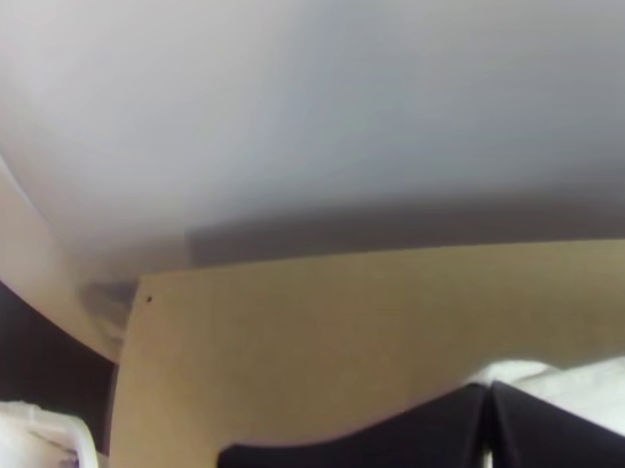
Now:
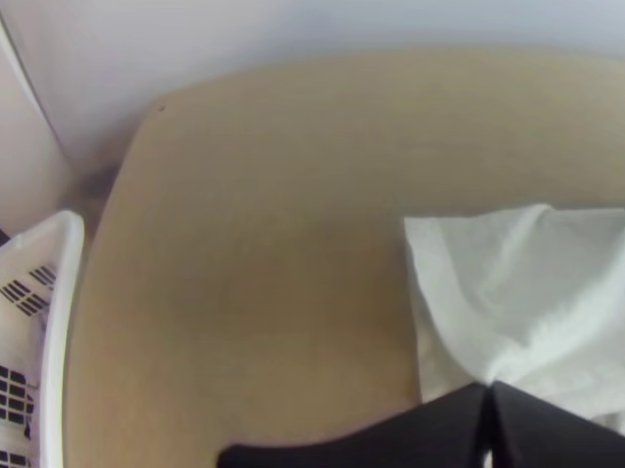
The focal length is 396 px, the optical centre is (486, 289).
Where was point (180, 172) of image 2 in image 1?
[181, 418]
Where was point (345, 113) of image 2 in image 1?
[356, 375]
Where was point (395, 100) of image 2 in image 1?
[416, 355]
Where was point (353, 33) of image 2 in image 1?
[365, 182]
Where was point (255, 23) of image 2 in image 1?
[246, 170]
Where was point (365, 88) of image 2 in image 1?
[378, 328]
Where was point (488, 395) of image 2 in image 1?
on the gripper
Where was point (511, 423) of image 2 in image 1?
on the gripper
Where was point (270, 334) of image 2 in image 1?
out of view
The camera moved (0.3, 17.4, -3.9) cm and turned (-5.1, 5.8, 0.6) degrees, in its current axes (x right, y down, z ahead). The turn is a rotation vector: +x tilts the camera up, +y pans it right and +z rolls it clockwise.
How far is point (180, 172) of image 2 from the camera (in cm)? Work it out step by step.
Same point in image 1: (181, 418)
Lens distortion: too large to triangulate
Depth by eye ≈ 23.7 cm
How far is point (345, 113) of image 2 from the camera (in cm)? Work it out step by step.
Same point in image 1: (356, 375)
Lens distortion: too large to triangulate
Depth by eye ≈ 27.5 cm
